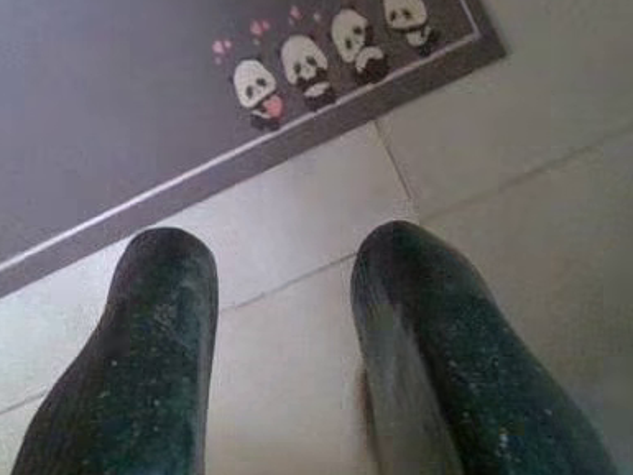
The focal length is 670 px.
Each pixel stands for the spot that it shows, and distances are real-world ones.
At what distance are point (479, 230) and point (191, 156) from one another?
10.45 inches

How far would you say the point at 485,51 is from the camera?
0.602 metres

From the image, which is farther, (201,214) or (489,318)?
(201,214)

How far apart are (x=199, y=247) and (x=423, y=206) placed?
522 millimetres

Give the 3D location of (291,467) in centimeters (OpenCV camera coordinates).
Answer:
(-2.3, 20.6, 59.7)

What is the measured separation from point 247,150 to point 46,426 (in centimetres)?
54.4

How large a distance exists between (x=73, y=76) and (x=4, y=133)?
0.274 ft

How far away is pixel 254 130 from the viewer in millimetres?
592

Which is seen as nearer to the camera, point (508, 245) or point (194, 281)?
point (194, 281)

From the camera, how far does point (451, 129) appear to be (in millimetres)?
603

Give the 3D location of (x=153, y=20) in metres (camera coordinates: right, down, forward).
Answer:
(-0.148, -0.197, 0.584)

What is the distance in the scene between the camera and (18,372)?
1.931 feet

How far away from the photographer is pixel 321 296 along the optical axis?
1.968ft

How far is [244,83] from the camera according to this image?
59.0 centimetres

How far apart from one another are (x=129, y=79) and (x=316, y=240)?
0.224 m

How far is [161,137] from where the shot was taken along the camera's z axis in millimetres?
588

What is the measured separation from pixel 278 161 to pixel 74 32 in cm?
22.2

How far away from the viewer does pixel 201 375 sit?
0.230ft

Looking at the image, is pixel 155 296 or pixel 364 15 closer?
pixel 155 296

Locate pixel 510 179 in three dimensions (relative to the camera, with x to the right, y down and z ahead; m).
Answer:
(0.170, -0.051, 0.608)

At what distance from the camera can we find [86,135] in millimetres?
584
